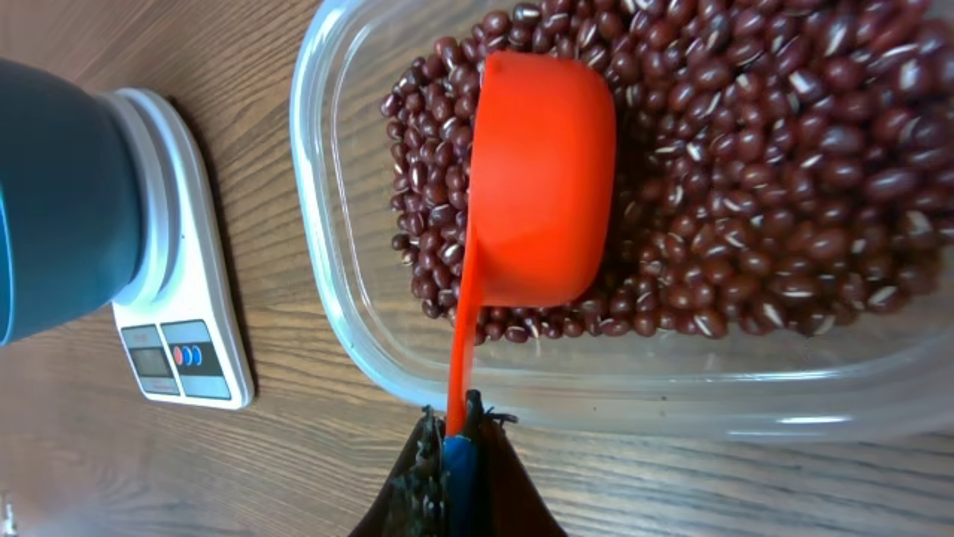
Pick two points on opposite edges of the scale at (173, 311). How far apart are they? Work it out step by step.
True size ≈ 21.3 cm
Edge pixels: (125, 88), (196, 404)
Apparent size = sqrt((196 - 125)^2 + (404 - 88)^2) = 324 px
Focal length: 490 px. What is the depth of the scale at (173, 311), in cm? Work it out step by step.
Distance from the camera = focal length * true size / apparent size = 490 * 21.3 / 324 = 32.2 cm
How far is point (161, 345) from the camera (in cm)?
34.4
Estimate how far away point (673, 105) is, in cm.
11.7
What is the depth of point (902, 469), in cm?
13.1
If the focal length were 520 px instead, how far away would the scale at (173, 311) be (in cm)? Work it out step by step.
Distance from the camera = focal length * true size / apparent size = 520 * 21.3 / 324 = 34.2 cm
